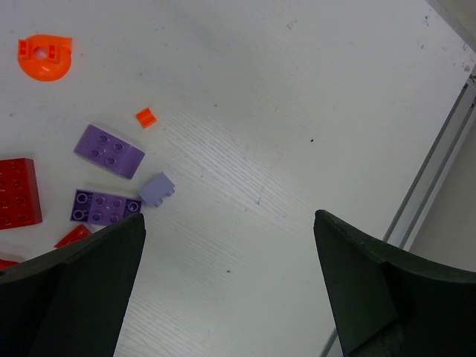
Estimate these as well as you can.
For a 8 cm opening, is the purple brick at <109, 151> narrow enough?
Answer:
yes
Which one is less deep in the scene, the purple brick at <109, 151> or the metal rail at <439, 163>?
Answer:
purple brick
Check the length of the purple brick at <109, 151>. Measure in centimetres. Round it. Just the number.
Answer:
6
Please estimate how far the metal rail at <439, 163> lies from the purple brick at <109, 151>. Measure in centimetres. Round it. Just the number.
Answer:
46
